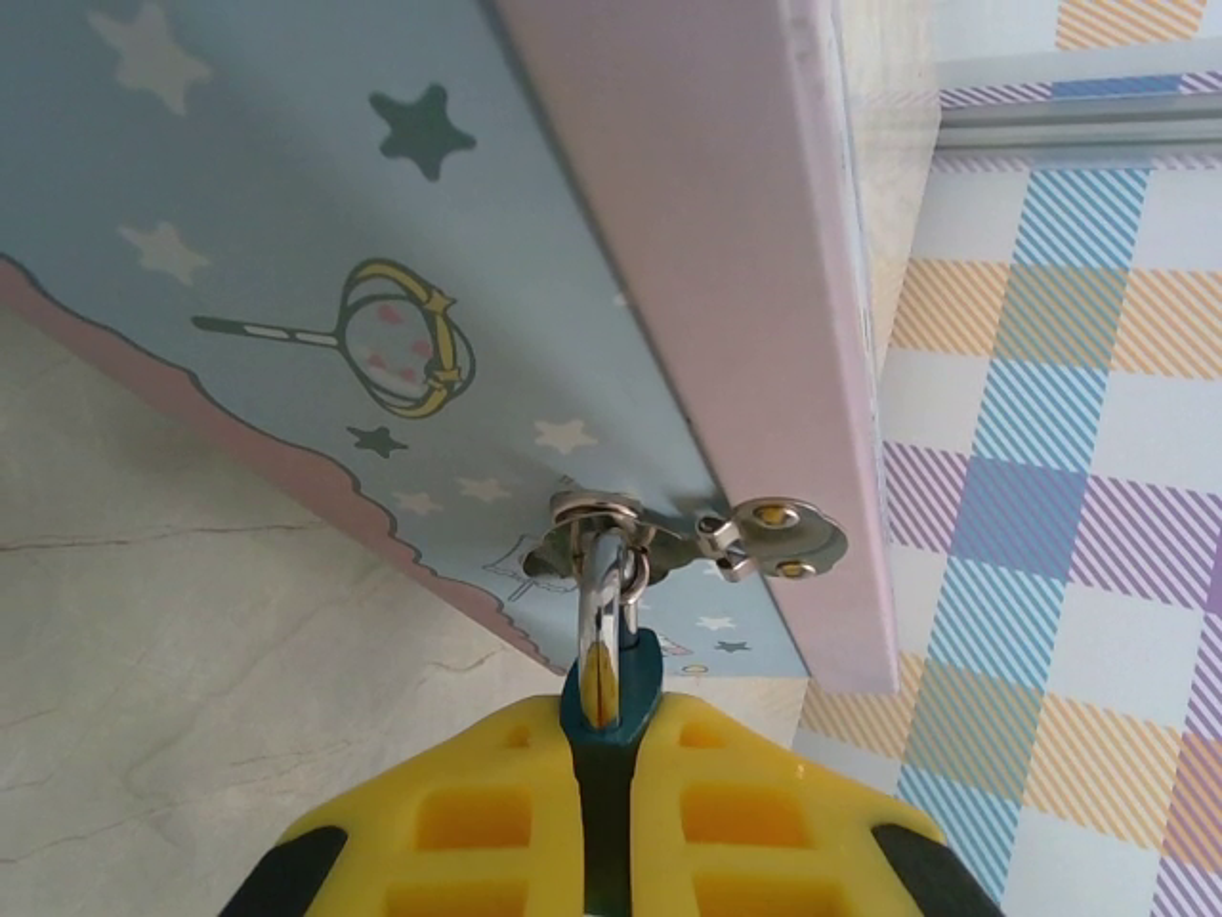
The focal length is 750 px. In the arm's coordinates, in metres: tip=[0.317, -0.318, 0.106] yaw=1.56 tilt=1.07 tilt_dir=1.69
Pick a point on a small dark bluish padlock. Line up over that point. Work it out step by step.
Small dark bluish padlock: pixel (631, 673)
Where the gripper would land: (183, 587)
Offset right in the image ≈ -0.003 m
Offset up in the image ≈ 0.014 m (measured parallel to the ground, though from here the point appears below the landing spot)
Image right, in the arm's axes = (cos(yaw), sin(yaw)) = (cos(1.56), sin(1.56)) = (0.011, 1.000)
Image up, in the arm's axes = (-sin(yaw), cos(yaw)) = (-1.000, 0.011)
Move = offset right · image right + offset up · image up = -0.003 · (0.011, 1.000) + 0.014 · (-1.000, 0.011) = (-0.014, -0.003) m
Target = tip + move = (0.317, -0.318) + (-0.014, -0.003) = (0.303, -0.321) m
Distance to move = √((-0.014)² + (-0.003)²) = 0.014 m
Already lined up (within 0.02 m)? 0.014 < 0.02, so yes
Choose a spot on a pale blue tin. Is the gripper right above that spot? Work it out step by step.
Pale blue tin: pixel (287, 209)
Where the gripper would land: (183, 587)
Offset right in the image ≈ -0.023 m (measured parallel to the ground, though from here the point appears right of the landing spot)
Offset up in the image ≈ 0.064 m
Image right, in the arm's axes = (cos(yaw), sin(yaw)) = (cos(1.56), sin(1.56)) = (0.011, 1.000)
Image up, in the arm's axes = (-sin(yaw), cos(yaw)) = (-1.000, 0.011)
Move = offset right · image right + offset up · image up = -0.023 · (0.011, 1.000) + 0.064 · (-1.000, 0.011) = (-0.064, -0.022) m
Target = tip + move = (0.317, -0.318) + (-0.064, -0.022) = (0.253, -0.340) m
Distance to move = √((-0.064)² + (-0.022)²) = 0.068 m
Lined up (within 0.02 m)? 0.068 ≥ 0.02, so no
